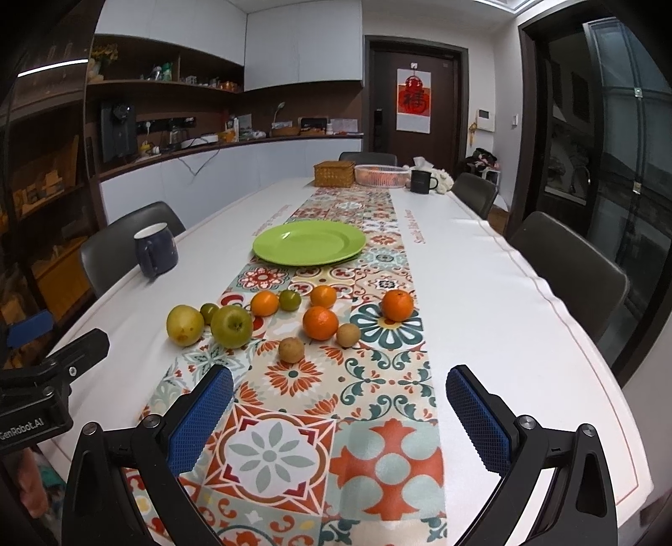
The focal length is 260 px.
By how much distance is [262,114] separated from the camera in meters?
1.96

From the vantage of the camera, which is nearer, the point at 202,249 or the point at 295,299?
the point at 295,299

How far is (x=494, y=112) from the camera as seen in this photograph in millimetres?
1649

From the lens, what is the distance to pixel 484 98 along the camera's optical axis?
160.6 centimetres

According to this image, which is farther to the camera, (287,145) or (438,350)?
(287,145)

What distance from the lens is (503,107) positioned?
1.48 meters

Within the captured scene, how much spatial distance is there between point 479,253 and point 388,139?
7.022ft

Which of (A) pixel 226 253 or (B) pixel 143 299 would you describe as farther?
(A) pixel 226 253

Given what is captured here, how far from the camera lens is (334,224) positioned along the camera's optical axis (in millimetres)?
556

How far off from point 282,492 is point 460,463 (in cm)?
14.2

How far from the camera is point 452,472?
0.15 metres

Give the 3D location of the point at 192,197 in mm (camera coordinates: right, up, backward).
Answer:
(-828, 514, -1218)

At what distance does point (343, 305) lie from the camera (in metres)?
0.34

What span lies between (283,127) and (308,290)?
2.22 metres

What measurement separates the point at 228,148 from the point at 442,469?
1904 millimetres

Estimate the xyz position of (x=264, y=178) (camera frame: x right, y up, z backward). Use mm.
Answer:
(-653, 962, -2045)

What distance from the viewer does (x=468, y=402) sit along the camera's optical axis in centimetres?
8.5

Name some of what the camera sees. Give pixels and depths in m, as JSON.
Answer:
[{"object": "tabletop", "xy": [483, 294], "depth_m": 0.365}]
